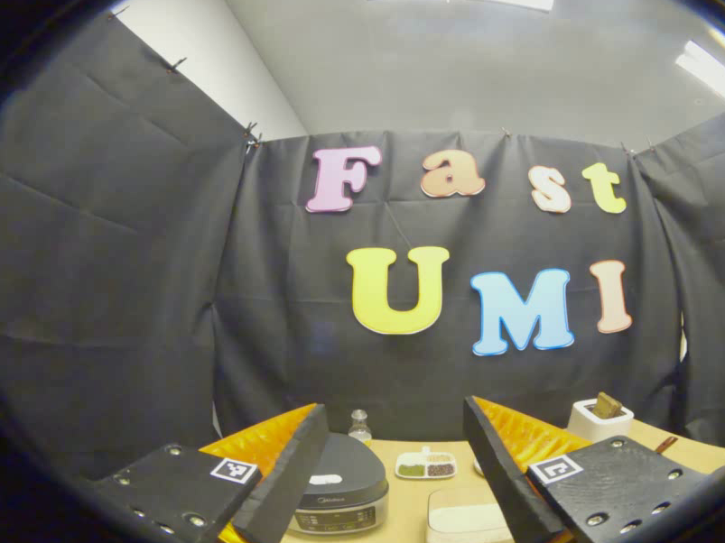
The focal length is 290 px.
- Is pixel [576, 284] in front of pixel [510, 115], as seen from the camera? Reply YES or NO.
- YES
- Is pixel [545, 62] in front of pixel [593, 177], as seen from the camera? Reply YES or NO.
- NO
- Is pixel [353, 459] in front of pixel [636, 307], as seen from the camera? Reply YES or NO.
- YES
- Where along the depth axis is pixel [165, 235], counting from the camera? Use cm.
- About 85.5 cm
